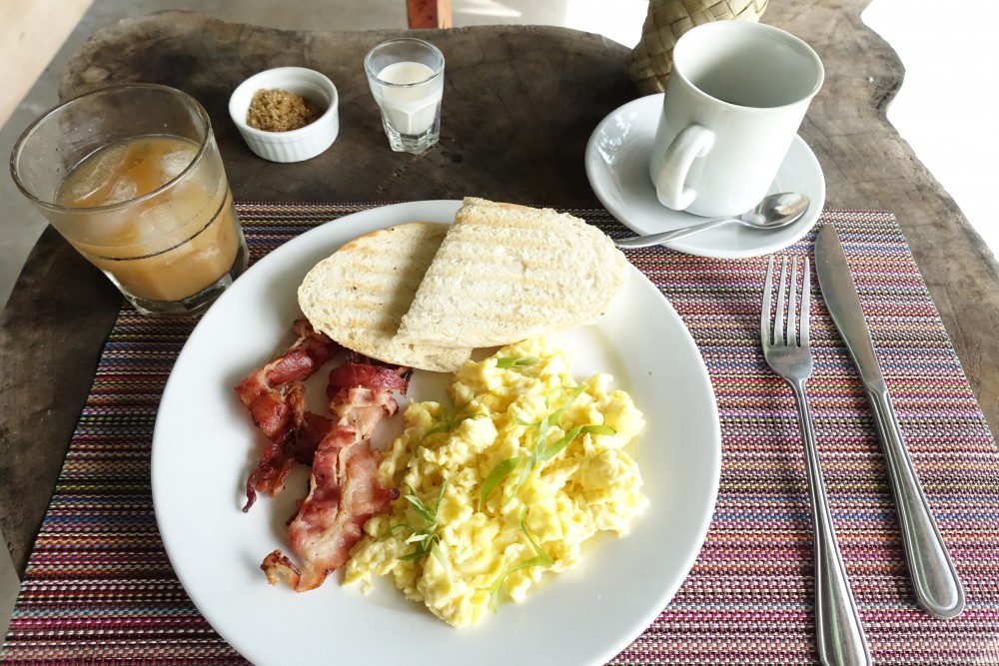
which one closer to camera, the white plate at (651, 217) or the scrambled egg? the scrambled egg
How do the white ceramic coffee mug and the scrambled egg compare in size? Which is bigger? the scrambled egg
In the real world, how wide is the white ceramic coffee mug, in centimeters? 6.9 centimetres
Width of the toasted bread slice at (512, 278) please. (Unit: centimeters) 6.8 centimetres
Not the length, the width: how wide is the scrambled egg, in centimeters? 8.9 centimetres
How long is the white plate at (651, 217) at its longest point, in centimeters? 13.3 centimetres
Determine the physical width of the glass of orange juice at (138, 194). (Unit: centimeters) 8.6 centimetres
